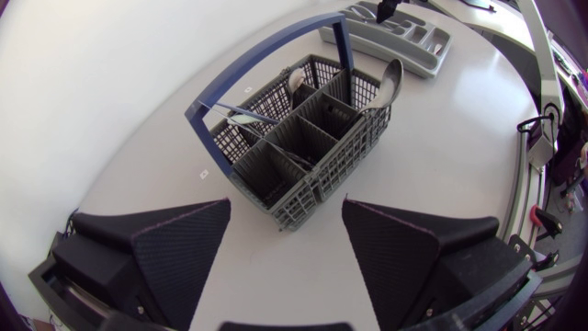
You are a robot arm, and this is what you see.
Q1. Depth of the surface at <211, 242> from the viewer? Answer in a sentence.
A1. Looking through the camera, the surface at <211, 242> is about 88 mm away.

Q2. Need depth of the surface at <168, 159> from the camera. Answer in a sentence.
A2. The camera depth at the surface at <168, 159> is 439 mm.

Q3. From the camera's point of view, is the surface at <393, 44> more than 250 mm away?
A3. yep

Q4. depth of the surface at <235, 213> relative to the surface at <274, 291>, how much more
Answer in a sentence.
A4. With the surface at <274, 291> set to zero depth, the surface at <235, 213> sits at 81 mm.

